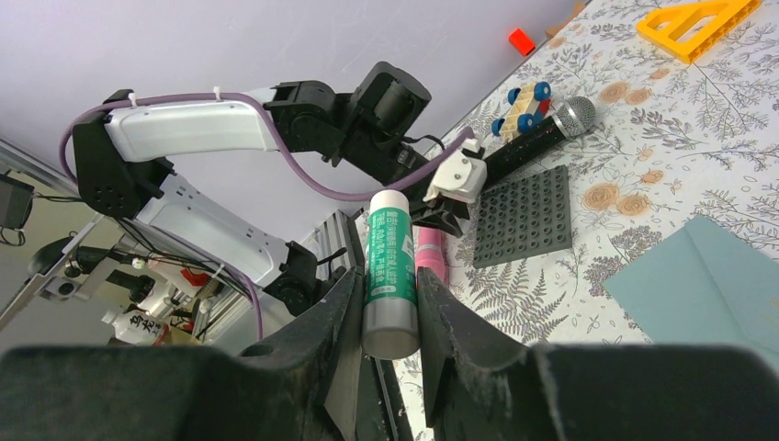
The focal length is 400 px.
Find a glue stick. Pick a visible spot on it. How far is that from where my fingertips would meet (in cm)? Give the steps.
Where the fingertips would meet: pixel (391, 274), depth: about 14.9 cm
Glue stick: pixel (390, 328), depth: about 12.2 cm
Forward = object depth - fingertip depth = 12.2 - 14.9 = -2.7 cm
Right of the fingertips: about 0.0 cm
Down from the fingertips: about 1.3 cm
Straight-line distance = sqrt(forward^2 + right^2 + down^2) = sqrt((-2.7)^2 + 0.0^2 + 1.3^2) = 3.0 cm
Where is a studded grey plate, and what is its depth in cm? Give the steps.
Location: (523, 230)
Edge pixels: (477, 227), (568, 205)
Apparent span = sqrt((568 - 477)^2 + (227 - 205)^2) = 94 px
Real span: about 12.3 cm
Distance = focal length * real span / apparent span = 400 * 12.3 / 94 = 52.3 cm
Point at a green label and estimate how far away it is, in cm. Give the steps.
Location: (390, 238)
Edge pixels: (368, 255), (412, 255)
Apparent span = 412 - 368 = 44 px
Real span: about 1.6 cm
Distance = focal length * real span / apparent span = 400 * 1.6 / 44 = 14.5 cm
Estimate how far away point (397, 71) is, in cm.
42.7
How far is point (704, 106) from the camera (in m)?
0.44
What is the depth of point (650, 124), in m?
0.47
